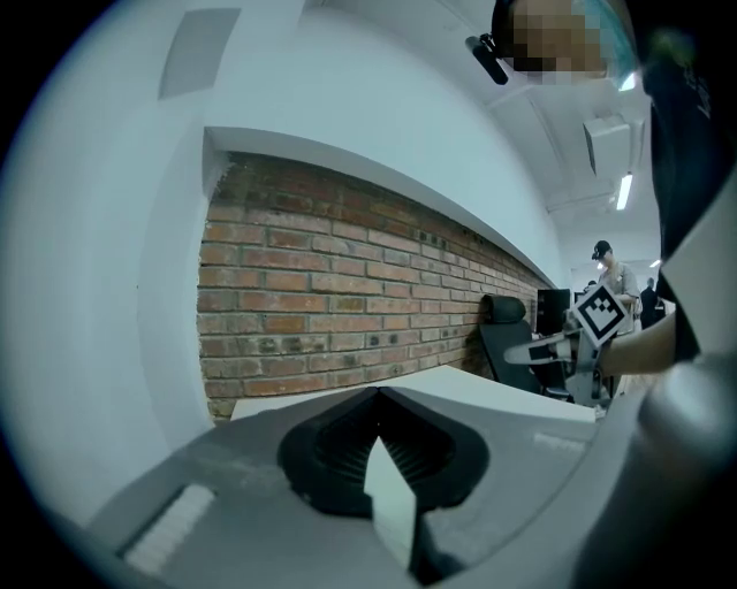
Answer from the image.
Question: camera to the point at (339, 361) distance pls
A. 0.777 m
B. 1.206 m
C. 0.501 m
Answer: C

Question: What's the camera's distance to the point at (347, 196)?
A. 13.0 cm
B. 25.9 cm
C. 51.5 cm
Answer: C

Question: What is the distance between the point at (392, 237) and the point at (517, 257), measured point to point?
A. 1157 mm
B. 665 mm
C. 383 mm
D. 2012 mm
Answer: A

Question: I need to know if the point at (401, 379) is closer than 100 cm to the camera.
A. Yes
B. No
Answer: A

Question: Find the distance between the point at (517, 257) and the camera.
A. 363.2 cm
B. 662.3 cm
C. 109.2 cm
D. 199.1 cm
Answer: C

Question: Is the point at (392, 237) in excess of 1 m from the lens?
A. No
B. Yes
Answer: A

